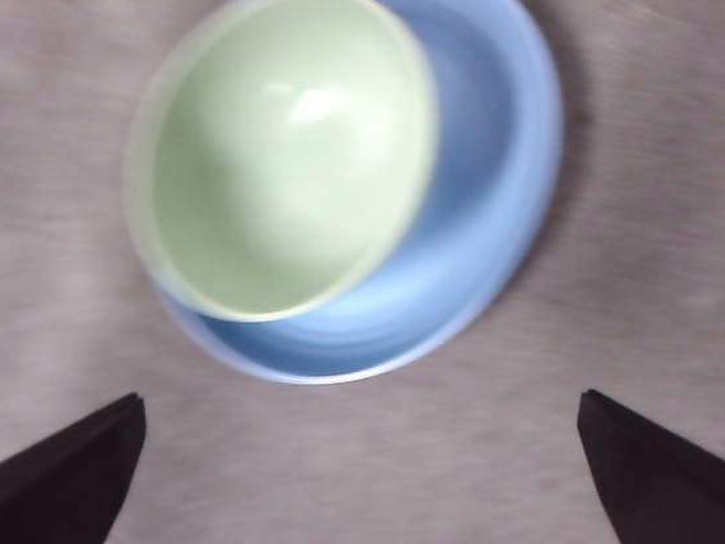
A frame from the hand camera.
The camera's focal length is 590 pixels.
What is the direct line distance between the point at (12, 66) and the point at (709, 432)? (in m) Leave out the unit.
0.444

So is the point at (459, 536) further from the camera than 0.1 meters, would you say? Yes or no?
Yes

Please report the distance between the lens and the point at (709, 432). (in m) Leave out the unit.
0.216

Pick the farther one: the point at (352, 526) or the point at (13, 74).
point at (13, 74)

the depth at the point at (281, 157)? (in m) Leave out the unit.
0.283

